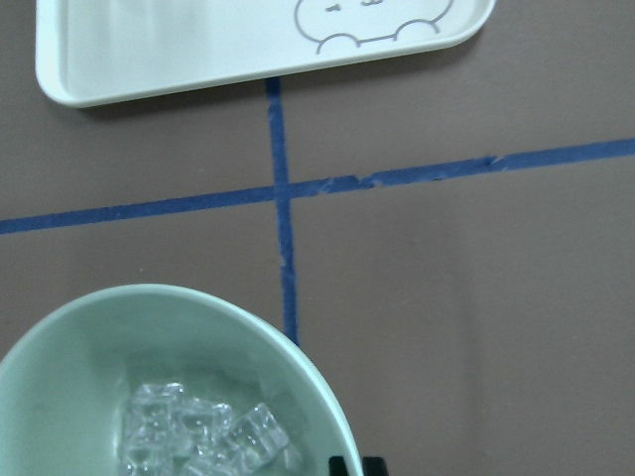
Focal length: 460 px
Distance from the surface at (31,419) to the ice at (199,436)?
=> 6.7 centimeters
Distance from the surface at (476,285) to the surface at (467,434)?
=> 8.7 centimeters
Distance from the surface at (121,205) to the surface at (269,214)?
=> 10.5 centimeters
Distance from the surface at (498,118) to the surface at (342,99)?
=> 9.8 centimeters
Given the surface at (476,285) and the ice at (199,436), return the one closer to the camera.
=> The ice at (199,436)
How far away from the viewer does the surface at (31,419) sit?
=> 18.4 centimeters
